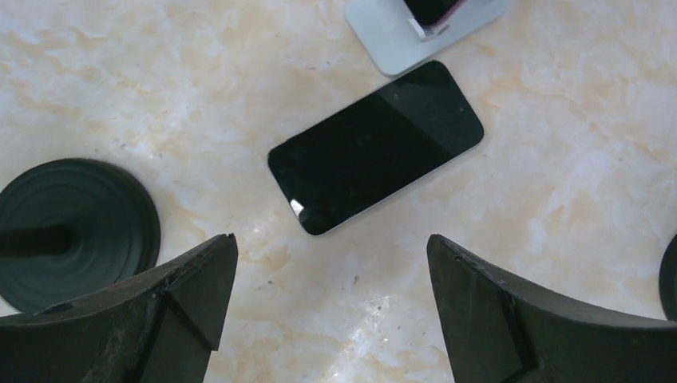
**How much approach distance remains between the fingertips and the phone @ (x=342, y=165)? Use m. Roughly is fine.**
0.09 metres

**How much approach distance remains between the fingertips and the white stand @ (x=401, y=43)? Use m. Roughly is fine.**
0.16 metres

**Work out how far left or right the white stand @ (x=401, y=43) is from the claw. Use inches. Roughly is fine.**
2 inches to the right

